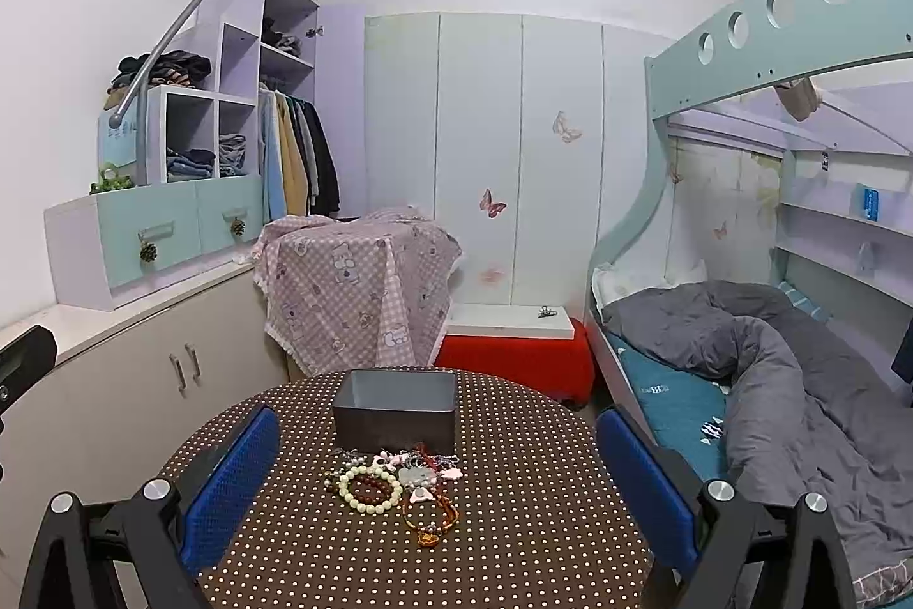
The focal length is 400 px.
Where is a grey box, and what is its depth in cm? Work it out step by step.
Location: (396, 412)
Edges: (332, 410), (456, 412)
Apparent size = √((456 - 332)² + (412 - 410)²) = 124 px
Actual size ≈ 14.1 cm
Depth = focal length · actual size / apparent size = 400 · 14.1 / 124 = 45.5 cm
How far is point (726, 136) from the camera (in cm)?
144.9
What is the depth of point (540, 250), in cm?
183.7
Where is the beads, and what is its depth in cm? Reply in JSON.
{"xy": [371, 489], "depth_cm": 39.1}
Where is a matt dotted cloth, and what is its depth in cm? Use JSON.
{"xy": [502, 553], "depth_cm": 30.3}
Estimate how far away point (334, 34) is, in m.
1.57
